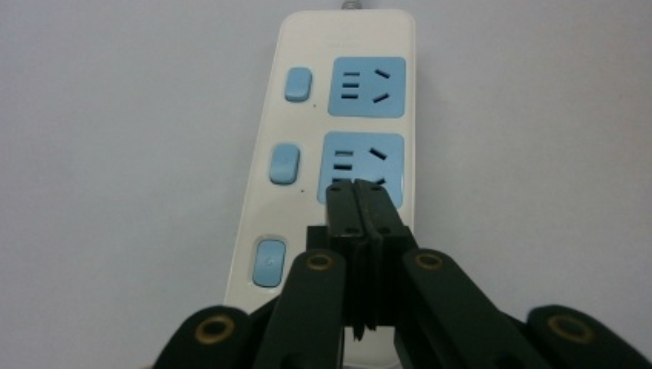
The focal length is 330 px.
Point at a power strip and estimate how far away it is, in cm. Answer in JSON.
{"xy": [335, 134], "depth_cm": 14.7}
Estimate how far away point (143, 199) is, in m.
0.180
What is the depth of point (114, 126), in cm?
20.0
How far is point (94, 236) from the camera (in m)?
0.175
